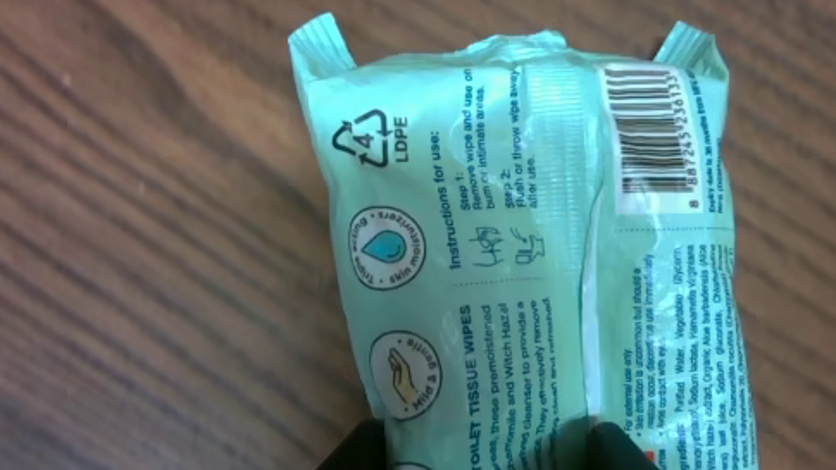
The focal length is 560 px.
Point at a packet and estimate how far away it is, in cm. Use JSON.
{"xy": [533, 216], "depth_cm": 8.8}
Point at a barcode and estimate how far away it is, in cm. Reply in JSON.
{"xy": [655, 150], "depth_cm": 9.4}
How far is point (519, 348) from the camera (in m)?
0.086
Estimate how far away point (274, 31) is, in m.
0.109
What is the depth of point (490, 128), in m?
0.087
